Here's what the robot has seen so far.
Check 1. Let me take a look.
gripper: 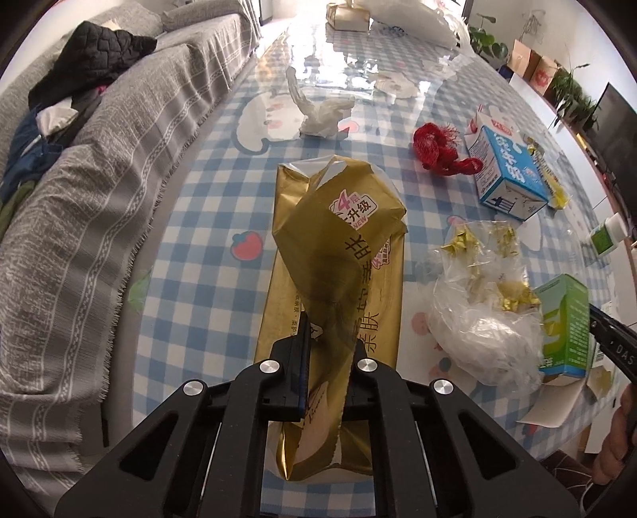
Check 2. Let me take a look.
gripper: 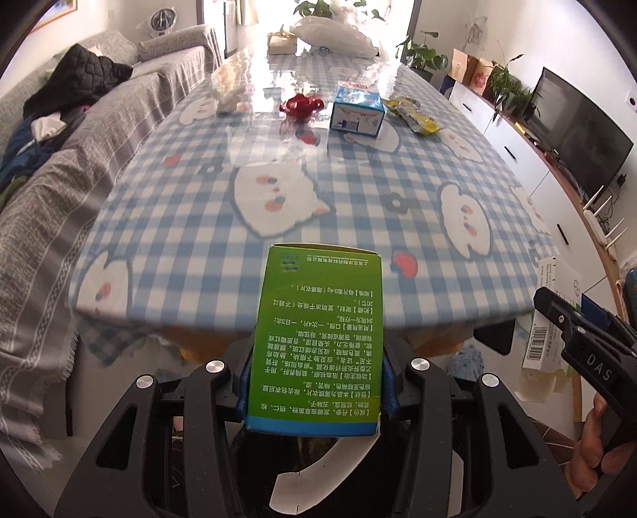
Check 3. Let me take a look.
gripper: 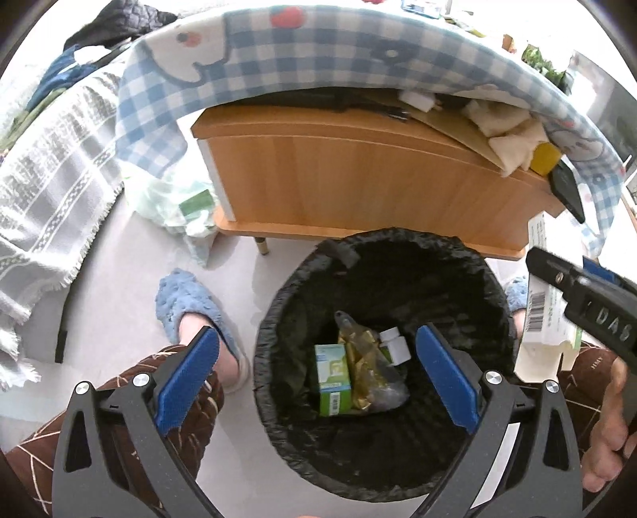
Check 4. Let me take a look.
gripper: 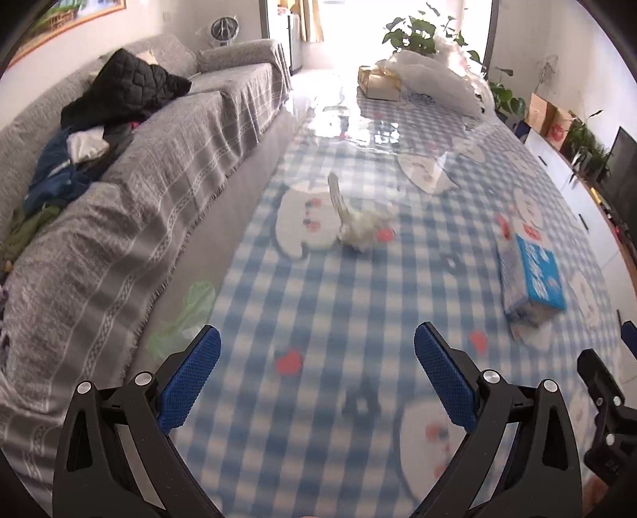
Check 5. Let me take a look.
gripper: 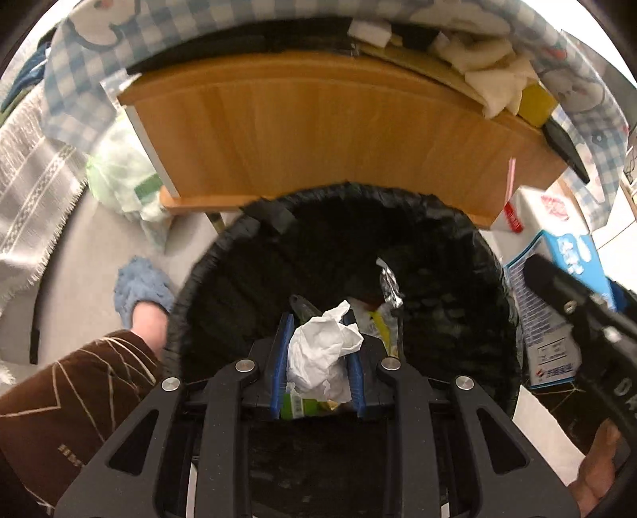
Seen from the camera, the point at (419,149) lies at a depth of 0.22 m.
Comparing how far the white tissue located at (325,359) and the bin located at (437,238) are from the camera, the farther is the bin.
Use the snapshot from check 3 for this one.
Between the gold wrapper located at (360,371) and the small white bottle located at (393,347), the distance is 0.08 m.
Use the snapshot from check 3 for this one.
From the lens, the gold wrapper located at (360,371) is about 0.35 m away.
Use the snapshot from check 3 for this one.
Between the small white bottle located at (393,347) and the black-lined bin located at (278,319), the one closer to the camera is the black-lined bin.
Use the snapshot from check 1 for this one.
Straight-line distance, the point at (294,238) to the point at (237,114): 0.23 m.
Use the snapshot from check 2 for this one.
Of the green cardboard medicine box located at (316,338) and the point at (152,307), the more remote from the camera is the point at (152,307).
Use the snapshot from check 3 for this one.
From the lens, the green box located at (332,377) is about 0.34 m away.
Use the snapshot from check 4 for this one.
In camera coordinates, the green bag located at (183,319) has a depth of 0.49 m.
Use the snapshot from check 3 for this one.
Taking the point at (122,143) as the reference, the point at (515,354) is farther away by 0.04 m.
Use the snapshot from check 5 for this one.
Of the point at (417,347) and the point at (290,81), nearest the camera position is the point at (290,81).
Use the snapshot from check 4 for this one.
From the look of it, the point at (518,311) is 0.18 m from the camera.
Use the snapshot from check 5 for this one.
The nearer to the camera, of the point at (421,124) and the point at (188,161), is the point at (421,124).
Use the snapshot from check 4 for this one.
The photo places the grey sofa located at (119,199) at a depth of 0.48 m.
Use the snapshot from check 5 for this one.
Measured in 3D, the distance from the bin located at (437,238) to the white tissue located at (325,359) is 0.16 m.
